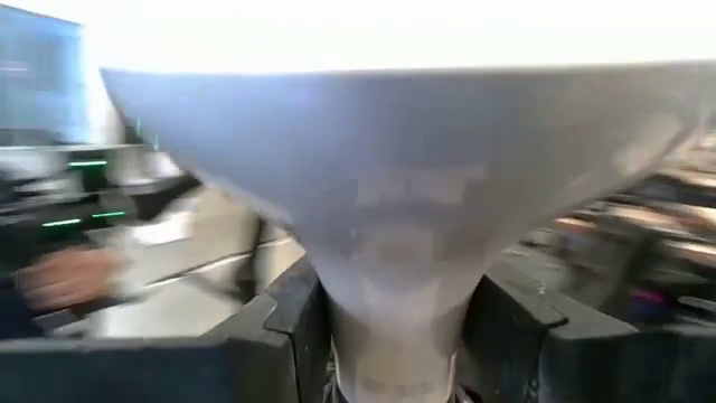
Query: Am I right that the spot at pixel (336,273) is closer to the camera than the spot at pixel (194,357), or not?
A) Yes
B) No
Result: B) No
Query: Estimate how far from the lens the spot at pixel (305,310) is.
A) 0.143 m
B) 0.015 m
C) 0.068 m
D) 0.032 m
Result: C) 0.068 m
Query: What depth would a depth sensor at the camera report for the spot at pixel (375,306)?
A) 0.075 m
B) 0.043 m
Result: A) 0.075 m
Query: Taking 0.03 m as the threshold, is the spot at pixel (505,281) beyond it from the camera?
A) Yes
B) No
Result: A) Yes
